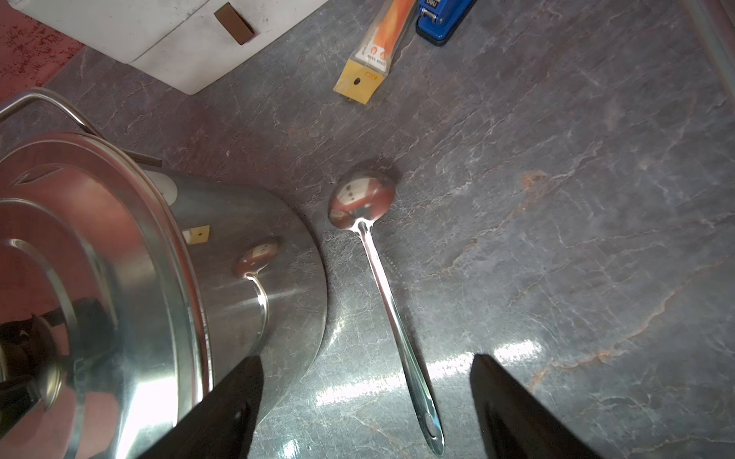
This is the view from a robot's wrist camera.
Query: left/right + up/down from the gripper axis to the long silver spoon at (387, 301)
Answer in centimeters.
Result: right by 2.3 / down by 9.4
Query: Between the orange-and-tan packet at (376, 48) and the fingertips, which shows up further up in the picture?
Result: the orange-and-tan packet at (376, 48)
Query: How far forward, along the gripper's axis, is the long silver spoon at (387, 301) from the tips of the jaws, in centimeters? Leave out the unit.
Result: 13.9
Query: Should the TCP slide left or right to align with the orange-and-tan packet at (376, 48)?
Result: right
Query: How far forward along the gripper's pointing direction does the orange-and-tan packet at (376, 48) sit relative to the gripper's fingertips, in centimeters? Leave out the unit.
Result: 24.6
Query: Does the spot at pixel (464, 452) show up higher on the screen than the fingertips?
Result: no
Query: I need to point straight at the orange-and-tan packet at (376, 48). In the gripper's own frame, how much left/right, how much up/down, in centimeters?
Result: right by 1.0 / up by 12.1
